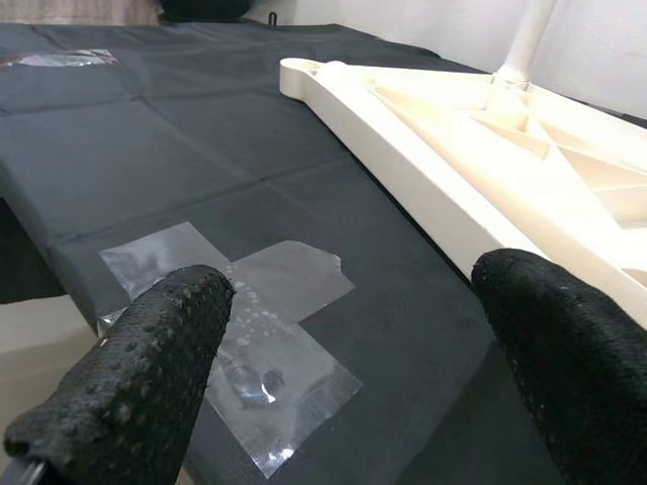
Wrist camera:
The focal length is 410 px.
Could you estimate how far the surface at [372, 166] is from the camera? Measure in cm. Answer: approximately 35.3 cm
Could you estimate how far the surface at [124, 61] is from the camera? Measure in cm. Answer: approximately 52.6 cm
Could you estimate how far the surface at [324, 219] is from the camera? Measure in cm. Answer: approximately 29.1 cm
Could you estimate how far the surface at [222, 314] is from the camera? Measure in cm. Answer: approximately 9.6 cm
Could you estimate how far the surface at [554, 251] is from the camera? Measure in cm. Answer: approximately 23.8 cm
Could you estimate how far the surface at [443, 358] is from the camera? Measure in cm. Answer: approximately 19.9 cm
